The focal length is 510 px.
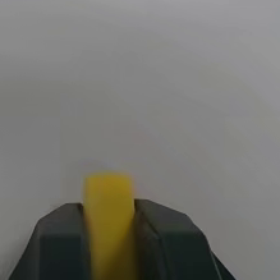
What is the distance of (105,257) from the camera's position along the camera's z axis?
83mm

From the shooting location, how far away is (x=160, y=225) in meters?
0.078

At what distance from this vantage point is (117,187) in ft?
0.298

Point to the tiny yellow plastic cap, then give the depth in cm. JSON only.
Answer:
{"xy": [109, 206], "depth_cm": 8.8}

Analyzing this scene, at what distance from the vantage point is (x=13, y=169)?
4.30 inches

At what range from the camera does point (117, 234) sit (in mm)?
85
